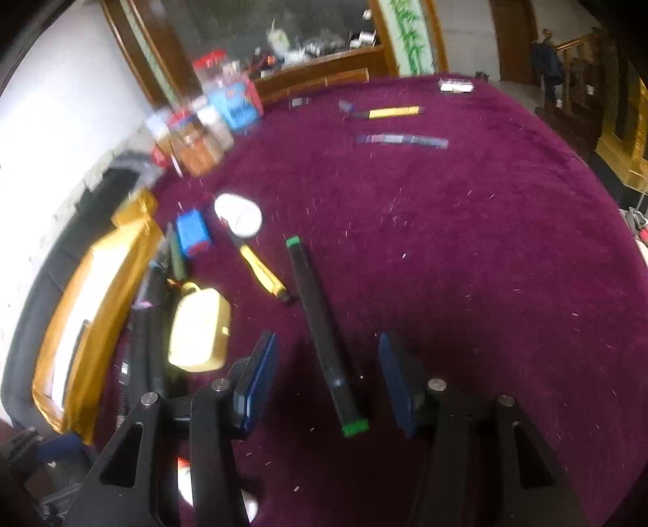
direct distance point (353,84)–point (185,153) (cm): 47.1
sensor-to-point (201,403) distance (cm): 6.6
farther from camera (point (353,84) vs point (185,153)): point (353,84)
